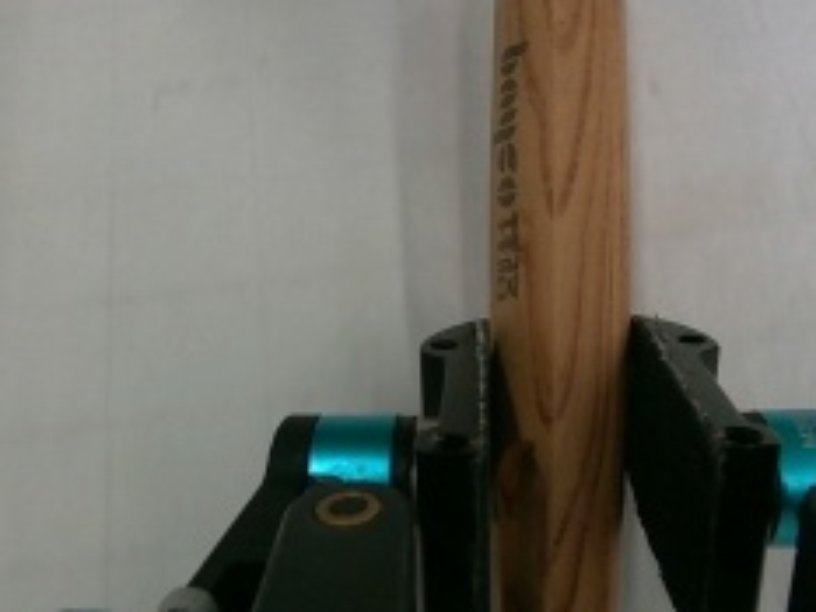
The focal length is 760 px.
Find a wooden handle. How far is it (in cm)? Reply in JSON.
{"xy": [558, 312], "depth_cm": 8.8}
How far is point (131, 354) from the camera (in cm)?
11.7
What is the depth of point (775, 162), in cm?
13.2
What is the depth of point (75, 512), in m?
0.109
